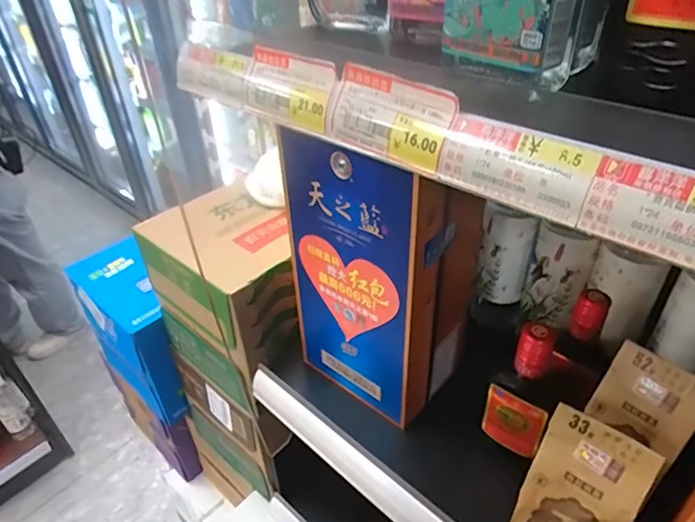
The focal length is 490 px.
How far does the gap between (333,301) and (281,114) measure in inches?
8.70

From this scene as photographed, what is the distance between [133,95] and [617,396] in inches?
107.25

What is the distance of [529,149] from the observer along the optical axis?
0.670ft

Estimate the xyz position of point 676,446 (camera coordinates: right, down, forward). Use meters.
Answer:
(0.241, 0.136, 0.361)

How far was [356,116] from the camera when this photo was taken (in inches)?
10.11

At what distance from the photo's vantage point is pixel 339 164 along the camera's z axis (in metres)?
0.38

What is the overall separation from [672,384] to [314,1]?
1.417ft

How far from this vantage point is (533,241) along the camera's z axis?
531 millimetres

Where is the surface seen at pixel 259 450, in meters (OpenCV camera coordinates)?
(-0.119, 0.257, 0.668)

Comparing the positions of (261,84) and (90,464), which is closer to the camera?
(261,84)

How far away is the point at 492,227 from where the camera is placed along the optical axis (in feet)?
1.77

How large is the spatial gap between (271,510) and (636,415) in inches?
22.16

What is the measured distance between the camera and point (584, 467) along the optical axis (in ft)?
1.12

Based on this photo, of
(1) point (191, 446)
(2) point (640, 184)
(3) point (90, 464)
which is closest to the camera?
(2) point (640, 184)

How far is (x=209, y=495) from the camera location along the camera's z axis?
948mm

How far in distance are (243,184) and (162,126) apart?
230.9 centimetres

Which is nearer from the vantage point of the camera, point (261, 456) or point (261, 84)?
point (261, 84)

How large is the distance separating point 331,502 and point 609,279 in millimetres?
493

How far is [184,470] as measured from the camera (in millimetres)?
948

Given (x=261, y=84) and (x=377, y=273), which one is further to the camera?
(x=377, y=273)

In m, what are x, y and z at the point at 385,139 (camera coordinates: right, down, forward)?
(0.019, -0.061, 0.250)

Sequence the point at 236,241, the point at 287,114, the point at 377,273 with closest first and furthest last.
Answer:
1. the point at 287,114
2. the point at 377,273
3. the point at 236,241

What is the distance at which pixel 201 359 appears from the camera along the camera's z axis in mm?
653
